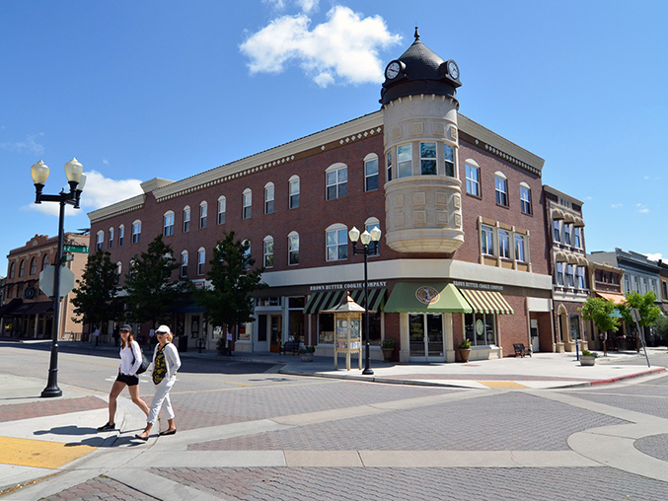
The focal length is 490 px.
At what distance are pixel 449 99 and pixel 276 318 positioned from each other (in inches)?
632

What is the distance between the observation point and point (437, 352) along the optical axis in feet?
77.2

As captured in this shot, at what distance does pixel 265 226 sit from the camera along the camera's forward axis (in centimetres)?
3137

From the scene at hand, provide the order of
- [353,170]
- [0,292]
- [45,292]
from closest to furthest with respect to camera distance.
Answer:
[45,292]
[353,170]
[0,292]

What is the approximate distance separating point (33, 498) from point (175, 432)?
3.01m

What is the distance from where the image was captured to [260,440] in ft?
25.4

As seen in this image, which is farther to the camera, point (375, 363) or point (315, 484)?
point (375, 363)

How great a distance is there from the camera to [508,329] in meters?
27.5

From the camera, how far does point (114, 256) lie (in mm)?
45807

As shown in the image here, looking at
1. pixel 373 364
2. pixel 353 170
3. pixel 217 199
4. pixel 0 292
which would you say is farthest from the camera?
pixel 0 292

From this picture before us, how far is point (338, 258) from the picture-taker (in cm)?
2692

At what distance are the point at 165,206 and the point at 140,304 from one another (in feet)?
28.0

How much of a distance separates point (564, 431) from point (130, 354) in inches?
296

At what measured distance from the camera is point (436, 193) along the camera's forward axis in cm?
2337

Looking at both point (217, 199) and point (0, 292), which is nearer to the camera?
point (217, 199)

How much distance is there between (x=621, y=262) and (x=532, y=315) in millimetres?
20488

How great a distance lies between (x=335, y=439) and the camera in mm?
7731

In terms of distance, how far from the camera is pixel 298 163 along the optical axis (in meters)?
30.0

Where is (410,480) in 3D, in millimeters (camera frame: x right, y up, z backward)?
(902, -2698, -5708)

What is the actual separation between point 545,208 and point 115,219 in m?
37.7

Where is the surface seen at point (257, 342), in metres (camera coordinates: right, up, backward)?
(-4.80, -5.75, -30.54)

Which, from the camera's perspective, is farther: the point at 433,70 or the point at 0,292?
the point at 0,292

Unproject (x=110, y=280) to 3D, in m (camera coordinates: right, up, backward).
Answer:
(-18.52, -2.48, -40.62)
